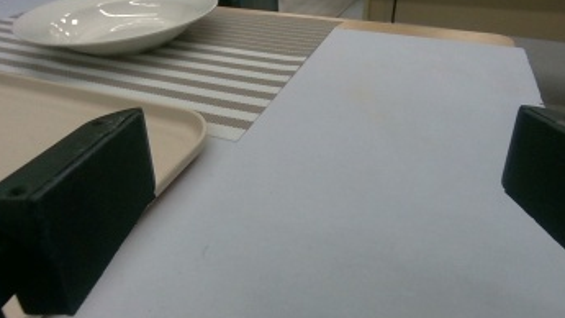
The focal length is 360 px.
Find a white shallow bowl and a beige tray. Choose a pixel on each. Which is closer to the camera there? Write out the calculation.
White shallow bowl: at (115, 17), depth ≈ 45.6 cm
Beige tray: at (54, 115), depth ≈ 27.8 cm
Compare the depths: 27.8 < 45.6
Answer: beige tray
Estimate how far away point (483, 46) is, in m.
0.385
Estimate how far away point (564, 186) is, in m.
0.072
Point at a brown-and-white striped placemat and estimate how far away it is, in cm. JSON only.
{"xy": [226, 66], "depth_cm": 35.6}
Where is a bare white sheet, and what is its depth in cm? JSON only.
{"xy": [398, 158], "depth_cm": 23.4}
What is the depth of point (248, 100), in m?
0.300
